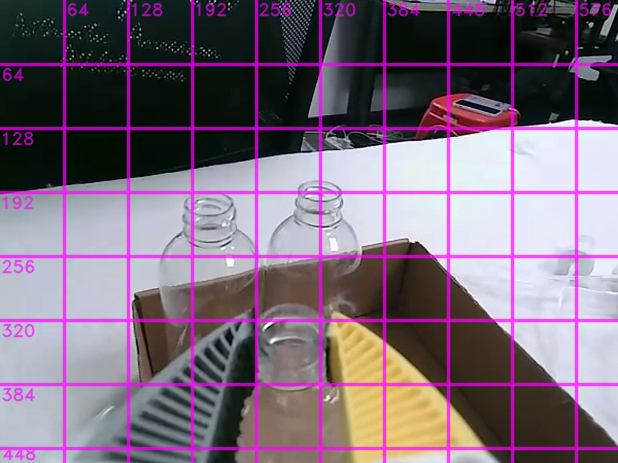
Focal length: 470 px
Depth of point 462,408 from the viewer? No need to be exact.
0.24 m
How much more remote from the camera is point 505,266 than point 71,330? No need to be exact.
0.10 m
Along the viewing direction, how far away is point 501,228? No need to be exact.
0.39 m
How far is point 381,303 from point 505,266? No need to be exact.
0.12 m
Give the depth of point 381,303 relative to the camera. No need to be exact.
0.29 m
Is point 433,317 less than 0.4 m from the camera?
Yes
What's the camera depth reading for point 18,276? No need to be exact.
0.28 m
